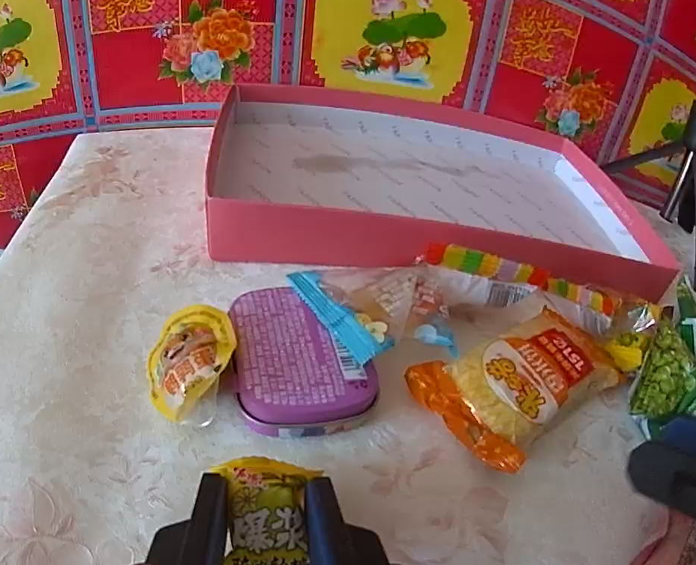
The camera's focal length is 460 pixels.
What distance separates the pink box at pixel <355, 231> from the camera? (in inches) The range from the camera to the pink box at pixel <355, 231> is 7.8 inches.
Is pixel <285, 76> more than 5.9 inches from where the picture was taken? yes
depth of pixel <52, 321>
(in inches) Judging by eye, pixel <52, 321> is 6.2 inches from the camera.
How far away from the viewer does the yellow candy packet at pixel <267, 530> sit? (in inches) From the viewpoint of this photo, the yellow candy packet at pixel <267, 530> is 4.0 inches away.
